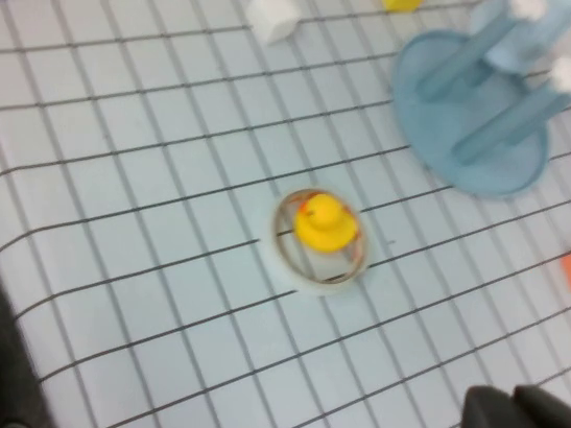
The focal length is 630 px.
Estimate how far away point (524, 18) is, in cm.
50.0
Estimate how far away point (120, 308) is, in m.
0.438
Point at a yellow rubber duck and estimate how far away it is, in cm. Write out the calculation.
Position in the image: (325, 224)
Edges: (302, 203), (344, 245)
Apparent size = √((344 − 302)² + (245 − 203)²) = 59 px
Real size ≈ 4.8 cm
Distance = focal length × real size / apparent size = 630 × 4.8 / 59 = 51.3 cm
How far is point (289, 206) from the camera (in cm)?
50.7
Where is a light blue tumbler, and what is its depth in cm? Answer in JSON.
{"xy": [528, 41], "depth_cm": 54.3}
